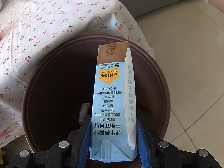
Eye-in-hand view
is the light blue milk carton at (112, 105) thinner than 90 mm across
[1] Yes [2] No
[1]
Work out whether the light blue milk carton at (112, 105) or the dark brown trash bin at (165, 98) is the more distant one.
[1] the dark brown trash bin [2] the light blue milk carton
[1]
